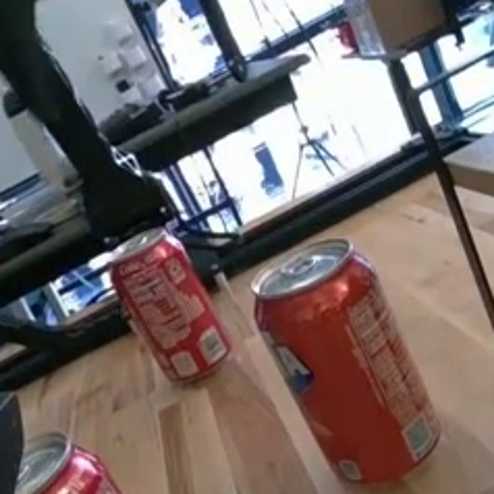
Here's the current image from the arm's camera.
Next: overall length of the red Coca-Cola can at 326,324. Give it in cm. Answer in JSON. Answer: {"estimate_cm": 12.8}
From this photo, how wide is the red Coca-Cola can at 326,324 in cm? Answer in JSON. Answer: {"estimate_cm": 6.1}
